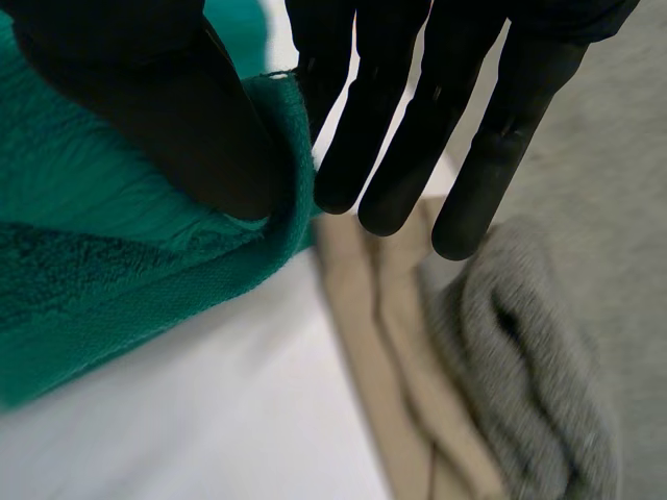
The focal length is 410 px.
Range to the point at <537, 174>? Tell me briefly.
About 57.0 cm from the camera.
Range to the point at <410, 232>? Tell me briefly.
About 27.1 cm from the camera.
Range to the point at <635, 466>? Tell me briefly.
About 63.2 cm from the camera.
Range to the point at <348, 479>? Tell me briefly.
About 22.7 cm from the camera.
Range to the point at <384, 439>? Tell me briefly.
About 24.9 cm from the camera.
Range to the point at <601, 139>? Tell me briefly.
About 52.1 cm from the camera.
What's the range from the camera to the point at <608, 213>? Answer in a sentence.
It's roughly 54.3 cm from the lens.
